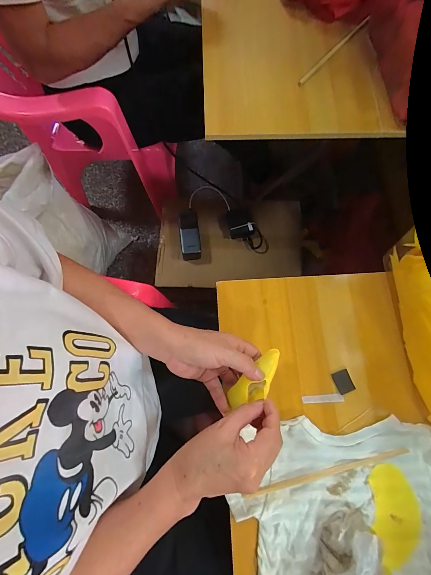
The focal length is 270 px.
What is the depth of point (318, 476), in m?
0.35
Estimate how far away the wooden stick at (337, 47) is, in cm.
49.2
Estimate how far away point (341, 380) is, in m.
0.38
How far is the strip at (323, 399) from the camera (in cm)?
38.1
